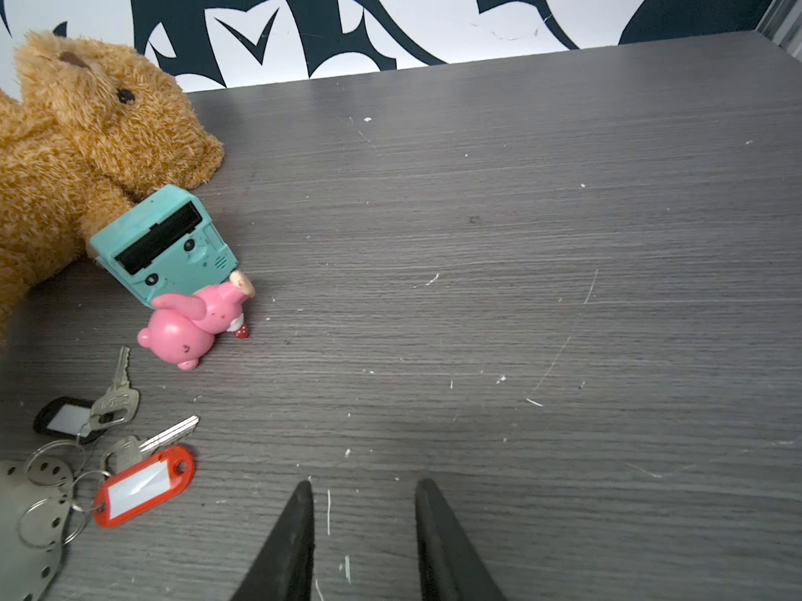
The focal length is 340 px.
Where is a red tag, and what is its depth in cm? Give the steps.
Position in the image: (156, 481)
Edges: (131, 467), (152, 507)
Span in pixels = sqrt((152 - 131)**2 + (507 - 467)**2) = 45 px
Real span ~ 2.3 cm
Distance from the camera = focal length * real span / span in pixels = 340 * 2.3 / 45 = 17.4 cm
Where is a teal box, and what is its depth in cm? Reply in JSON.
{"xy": [163, 251], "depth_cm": 20.5}
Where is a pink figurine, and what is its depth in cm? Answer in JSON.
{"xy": [186, 322], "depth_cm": 19.0}
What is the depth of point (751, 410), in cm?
15.4
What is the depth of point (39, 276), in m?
0.25
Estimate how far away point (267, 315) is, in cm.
22.2
